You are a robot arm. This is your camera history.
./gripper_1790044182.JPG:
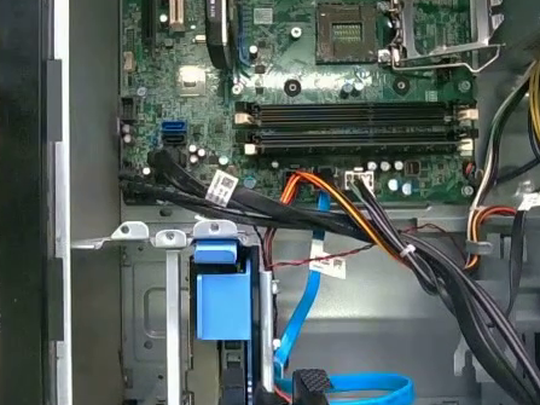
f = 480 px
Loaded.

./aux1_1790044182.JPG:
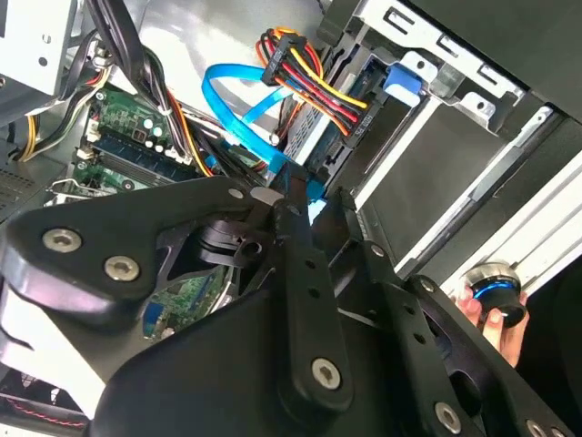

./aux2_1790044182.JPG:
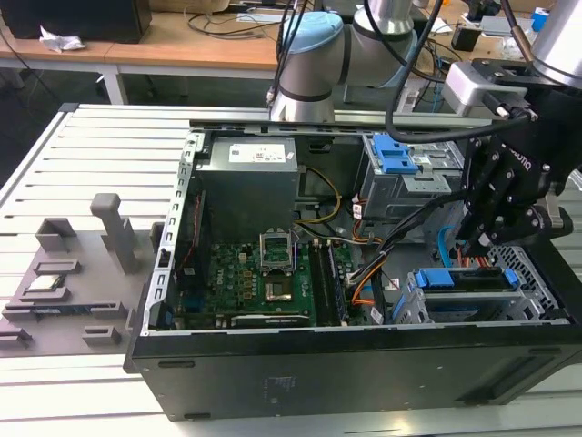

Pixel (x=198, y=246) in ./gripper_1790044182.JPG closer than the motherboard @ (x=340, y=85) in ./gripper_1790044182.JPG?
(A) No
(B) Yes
B
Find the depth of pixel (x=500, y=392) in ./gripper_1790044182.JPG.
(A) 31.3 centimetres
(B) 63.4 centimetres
A
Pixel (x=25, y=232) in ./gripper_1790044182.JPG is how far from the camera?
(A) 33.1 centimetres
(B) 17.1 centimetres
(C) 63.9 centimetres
B
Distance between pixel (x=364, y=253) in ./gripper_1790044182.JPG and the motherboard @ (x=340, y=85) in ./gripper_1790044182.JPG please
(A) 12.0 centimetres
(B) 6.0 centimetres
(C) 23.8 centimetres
A
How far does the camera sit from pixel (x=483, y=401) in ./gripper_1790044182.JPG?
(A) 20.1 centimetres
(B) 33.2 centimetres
B
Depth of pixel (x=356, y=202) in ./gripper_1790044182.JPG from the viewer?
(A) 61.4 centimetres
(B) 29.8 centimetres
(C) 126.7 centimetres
B
